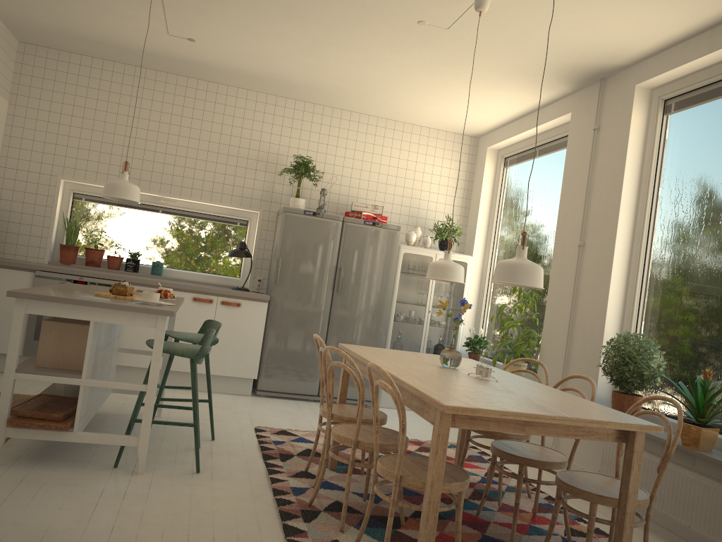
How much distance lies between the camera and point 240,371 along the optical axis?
5.61 meters

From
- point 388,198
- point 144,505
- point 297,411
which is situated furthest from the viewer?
point 388,198

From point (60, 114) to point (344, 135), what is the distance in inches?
106

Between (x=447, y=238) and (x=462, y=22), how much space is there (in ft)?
8.82

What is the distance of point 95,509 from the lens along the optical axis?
108 inches

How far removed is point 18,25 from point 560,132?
4686 mm

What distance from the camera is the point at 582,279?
4.54 m

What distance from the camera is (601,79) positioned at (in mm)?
4625

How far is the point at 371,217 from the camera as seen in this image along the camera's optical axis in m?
6.03

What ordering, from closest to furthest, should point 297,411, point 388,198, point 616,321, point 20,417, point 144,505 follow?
point 144,505 → point 20,417 → point 616,321 → point 297,411 → point 388,198

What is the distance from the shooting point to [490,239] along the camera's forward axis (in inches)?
255

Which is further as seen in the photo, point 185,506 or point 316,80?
point 316,80

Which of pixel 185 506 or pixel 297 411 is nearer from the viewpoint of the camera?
pixel 185 506

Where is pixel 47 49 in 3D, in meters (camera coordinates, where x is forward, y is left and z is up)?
(5.74, 2.88, 1.99)

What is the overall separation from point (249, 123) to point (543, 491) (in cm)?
425

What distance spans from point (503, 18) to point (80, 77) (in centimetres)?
399

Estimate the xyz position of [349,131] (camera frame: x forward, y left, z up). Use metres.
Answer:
(6.42, 0.12, 1.38)

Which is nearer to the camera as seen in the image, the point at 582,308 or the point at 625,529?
the point at 625,529

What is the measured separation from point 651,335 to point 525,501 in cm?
135

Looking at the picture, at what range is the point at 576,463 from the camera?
429 cm

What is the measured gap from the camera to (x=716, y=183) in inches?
145

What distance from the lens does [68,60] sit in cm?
579

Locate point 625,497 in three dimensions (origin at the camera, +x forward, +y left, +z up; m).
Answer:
(2.44, -1.03, -0.90)
